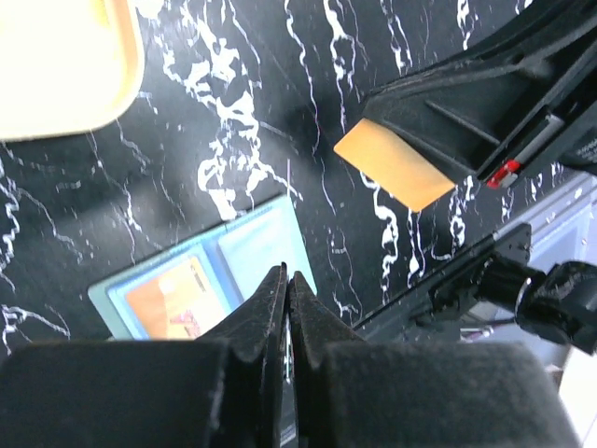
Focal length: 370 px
Q: Which has the larger distance to the camera, pixel (441, 396) or pixel (497, 63)?
A: pixel (497, 63)
Q: Looking at this photo, what's the depth of pixel (451, 208)?
A: 16.3 in
Q: depth from camera for pixel (366, 185)
A: 13.3 in
Q: Compute the depth of pixel (575, 90) in camera coordinates.
A: 7.2 in
Q: Estimate the camera's range to pixel (402, 161).
A: 9.6 in
Q: Work out how far pixel (415, 207) is from the camera's viewpoint.
A: 10.5 in
